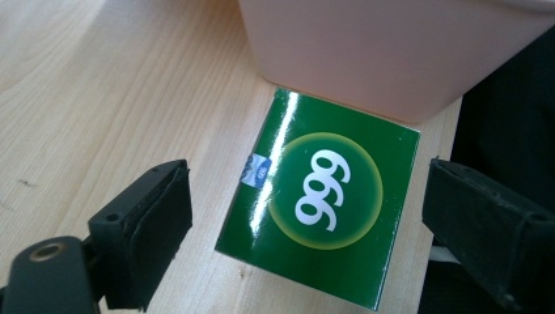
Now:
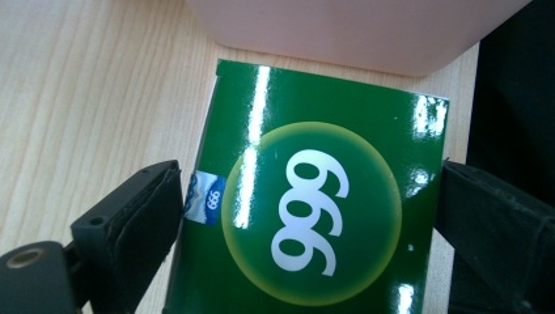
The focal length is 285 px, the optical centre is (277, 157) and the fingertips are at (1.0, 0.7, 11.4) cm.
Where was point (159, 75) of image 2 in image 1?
[215, 95]
